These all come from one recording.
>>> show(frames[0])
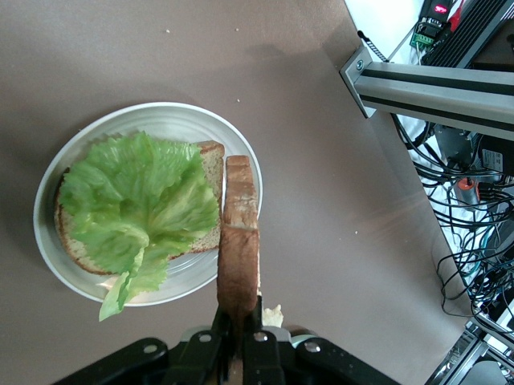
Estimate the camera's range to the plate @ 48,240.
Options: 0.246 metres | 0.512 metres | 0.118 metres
0.246 metres
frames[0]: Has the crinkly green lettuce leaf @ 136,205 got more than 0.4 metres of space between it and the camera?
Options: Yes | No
No
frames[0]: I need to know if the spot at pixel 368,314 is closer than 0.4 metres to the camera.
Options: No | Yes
No
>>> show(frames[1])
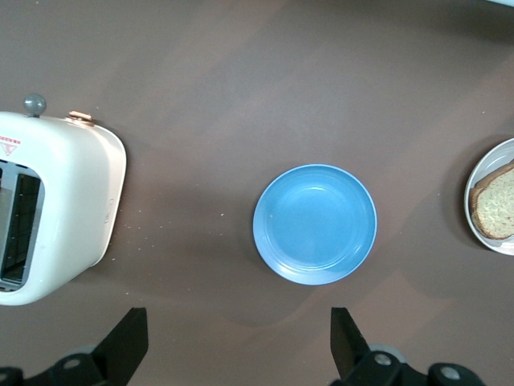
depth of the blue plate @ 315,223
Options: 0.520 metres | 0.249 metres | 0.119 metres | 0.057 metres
0.520 metres
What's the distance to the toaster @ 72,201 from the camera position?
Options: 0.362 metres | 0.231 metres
0.362 metres
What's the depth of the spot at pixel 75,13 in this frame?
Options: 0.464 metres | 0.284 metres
0.464 metres
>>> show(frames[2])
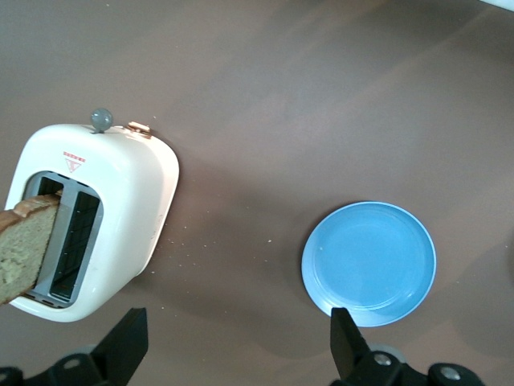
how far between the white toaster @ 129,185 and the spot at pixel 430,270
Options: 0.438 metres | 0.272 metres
0.438 metres
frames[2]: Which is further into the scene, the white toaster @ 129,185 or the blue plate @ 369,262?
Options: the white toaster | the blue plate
the blue plate
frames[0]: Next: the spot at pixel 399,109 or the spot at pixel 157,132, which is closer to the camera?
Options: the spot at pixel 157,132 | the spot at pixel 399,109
the spot at pixel 157,132
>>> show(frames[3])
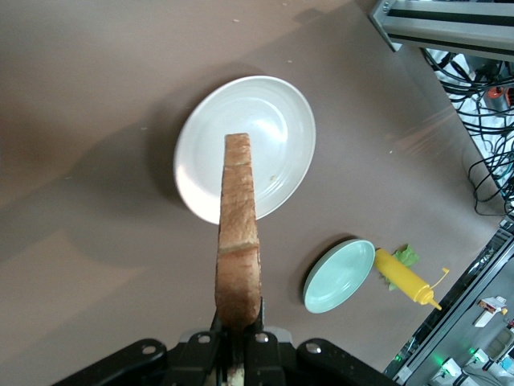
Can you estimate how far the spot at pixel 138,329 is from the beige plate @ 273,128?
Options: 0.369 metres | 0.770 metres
0.369 metres
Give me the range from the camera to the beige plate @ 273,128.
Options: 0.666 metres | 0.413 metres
0.413 metres
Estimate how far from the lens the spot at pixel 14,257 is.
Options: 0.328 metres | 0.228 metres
0.328 metres
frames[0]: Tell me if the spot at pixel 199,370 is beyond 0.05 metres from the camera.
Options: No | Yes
Yes
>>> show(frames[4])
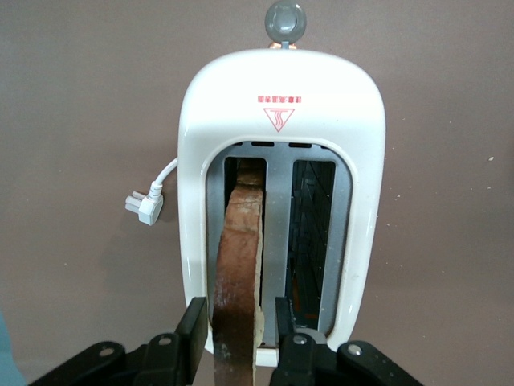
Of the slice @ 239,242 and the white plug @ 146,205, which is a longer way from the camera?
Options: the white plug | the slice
the white plug
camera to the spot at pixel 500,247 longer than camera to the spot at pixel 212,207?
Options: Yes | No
Yes
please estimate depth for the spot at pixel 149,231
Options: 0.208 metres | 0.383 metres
0.383 metres
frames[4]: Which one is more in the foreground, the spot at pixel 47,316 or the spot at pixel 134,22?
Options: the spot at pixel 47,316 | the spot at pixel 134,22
the spot at pixel 134,22
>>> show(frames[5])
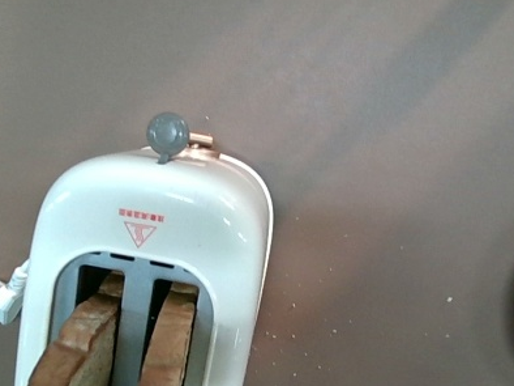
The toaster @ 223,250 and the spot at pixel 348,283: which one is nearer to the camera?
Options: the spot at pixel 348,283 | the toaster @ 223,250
the toaster @ 223,250
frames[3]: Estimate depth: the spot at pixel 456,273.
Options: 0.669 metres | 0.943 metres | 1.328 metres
1.328 metres
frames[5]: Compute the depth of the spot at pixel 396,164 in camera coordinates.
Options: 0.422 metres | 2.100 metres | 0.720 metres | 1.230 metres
0.422 metres
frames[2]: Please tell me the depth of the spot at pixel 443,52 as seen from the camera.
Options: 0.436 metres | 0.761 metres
0.436 metres
